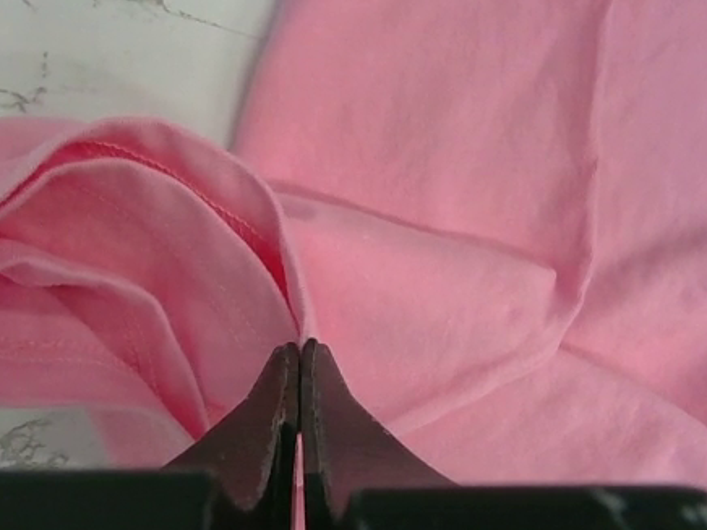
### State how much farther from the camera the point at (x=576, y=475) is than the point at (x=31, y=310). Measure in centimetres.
4.0

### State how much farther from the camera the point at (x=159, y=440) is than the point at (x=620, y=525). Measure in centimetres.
13.3

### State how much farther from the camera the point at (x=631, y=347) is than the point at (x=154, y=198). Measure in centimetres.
8.9

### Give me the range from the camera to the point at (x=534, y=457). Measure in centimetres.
19.8

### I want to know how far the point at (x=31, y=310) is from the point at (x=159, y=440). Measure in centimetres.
4.8

